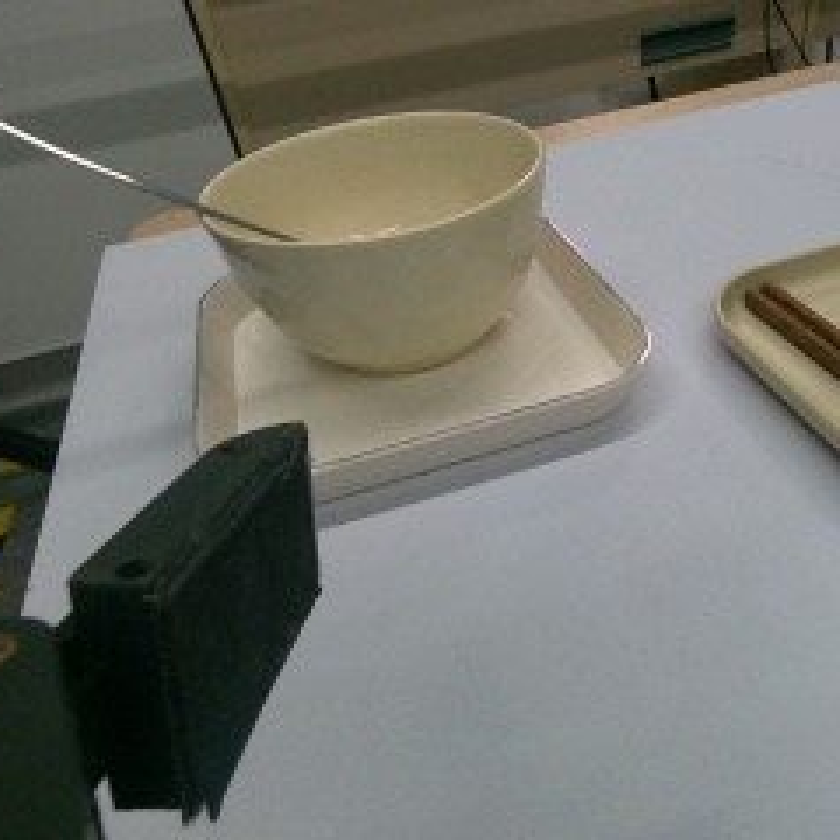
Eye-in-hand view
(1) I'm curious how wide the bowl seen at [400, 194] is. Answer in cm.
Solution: I'd estimate 10.0 cm.
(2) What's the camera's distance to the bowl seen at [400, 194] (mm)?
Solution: Roughly 317 mm from the viewpoint.
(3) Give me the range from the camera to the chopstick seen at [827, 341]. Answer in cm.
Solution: Maybe 25.9 cm.
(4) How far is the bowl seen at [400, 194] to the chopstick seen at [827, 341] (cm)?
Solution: Around 17.9 cm.
